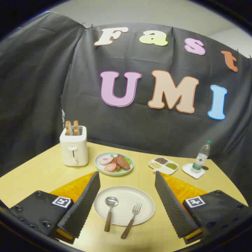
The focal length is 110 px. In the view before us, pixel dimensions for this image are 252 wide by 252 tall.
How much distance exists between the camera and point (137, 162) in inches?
26.28

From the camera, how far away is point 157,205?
1.039ft

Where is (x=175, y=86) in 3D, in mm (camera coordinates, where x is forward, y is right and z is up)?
(758, 364, 350)

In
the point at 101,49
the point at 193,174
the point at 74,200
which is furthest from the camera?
the point at 101,49

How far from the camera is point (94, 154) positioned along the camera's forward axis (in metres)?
0.682

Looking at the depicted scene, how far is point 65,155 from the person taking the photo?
1.523 feet

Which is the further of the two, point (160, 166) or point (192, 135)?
point (192, 135)

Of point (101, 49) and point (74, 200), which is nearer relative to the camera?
point (74, 200)

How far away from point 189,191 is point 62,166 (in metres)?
0.568

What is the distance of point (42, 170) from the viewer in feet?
1.299

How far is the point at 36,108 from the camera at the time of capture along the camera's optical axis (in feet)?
2.310

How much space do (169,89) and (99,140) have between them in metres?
0.723

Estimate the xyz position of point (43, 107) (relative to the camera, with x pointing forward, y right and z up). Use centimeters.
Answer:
(75.2, -68.0, 18.0)

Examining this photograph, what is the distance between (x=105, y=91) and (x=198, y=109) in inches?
29.31

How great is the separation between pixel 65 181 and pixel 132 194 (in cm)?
28.1

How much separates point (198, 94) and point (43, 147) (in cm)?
140.2

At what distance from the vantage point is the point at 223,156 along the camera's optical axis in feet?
2.465

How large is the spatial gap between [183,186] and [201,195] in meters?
0.032

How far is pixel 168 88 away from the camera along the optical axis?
0.770 meters

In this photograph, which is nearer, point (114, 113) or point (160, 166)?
point (160, 166)

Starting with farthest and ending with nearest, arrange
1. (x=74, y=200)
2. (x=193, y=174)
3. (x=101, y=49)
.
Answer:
(x=101, y=49), (x=193, y=174), (x=74, y=200)

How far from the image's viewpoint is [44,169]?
0.411 meters

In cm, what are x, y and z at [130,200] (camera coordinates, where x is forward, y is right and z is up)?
(33.4, 1.3, -31.1)
